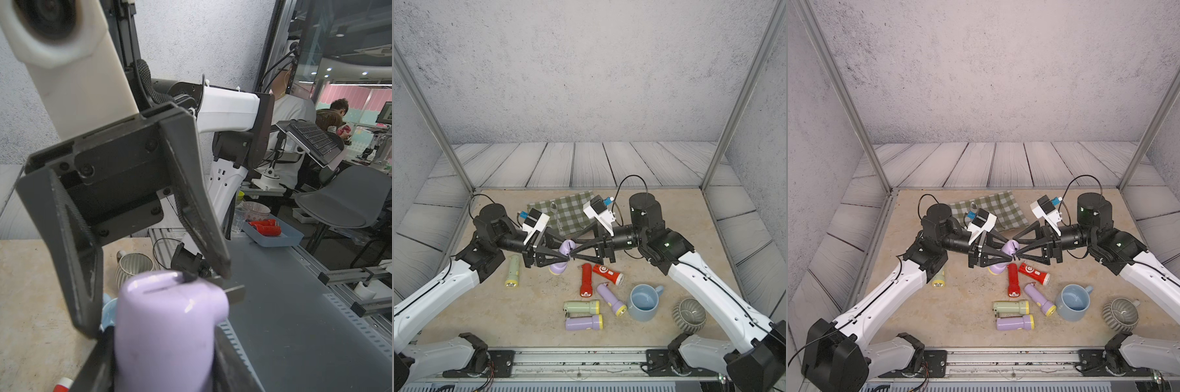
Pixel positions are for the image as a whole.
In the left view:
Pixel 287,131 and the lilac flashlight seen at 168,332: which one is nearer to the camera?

the lilac flashlight seen at 168,332

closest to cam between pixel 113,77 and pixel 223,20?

pixel 113,77

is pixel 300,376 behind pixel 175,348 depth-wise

yes

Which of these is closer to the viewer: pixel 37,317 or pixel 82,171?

pixel 82,171

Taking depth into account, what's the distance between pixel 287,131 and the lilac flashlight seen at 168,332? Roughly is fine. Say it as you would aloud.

six hundred ninety-five millimetres

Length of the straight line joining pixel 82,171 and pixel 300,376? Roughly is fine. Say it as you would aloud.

five hundred fifty-five millimetres

